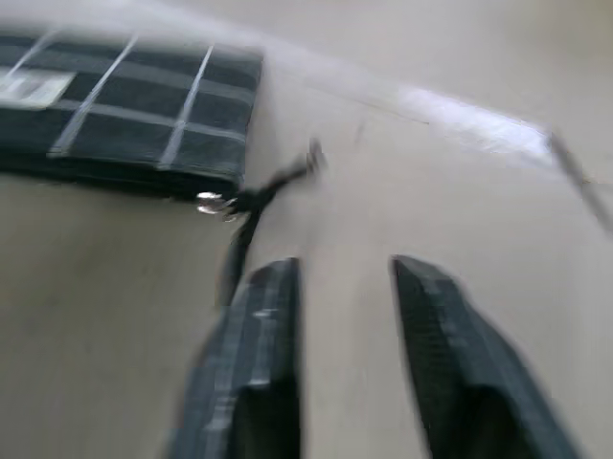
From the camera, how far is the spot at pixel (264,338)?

The range from the camera to the spot at pixel (264,338) is 6.1 centimeters.

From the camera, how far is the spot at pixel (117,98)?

The range from the camera to the spot at pixel (117,98) is 17.2 centimeters.

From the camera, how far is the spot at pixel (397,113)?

The range from the camera to the spot at pixel (397,113) is 20.1 centimeters.

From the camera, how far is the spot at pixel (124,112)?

The range from the camera to the spot at pixel (124,112) is 16.6 centimeters.

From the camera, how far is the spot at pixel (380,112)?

The range from the camera to the spot at pixel (380,112) is 20.0 centimeters.

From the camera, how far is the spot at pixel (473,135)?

The range from the camera to the spot at pixel (473,135) is 19.9 centimeters.

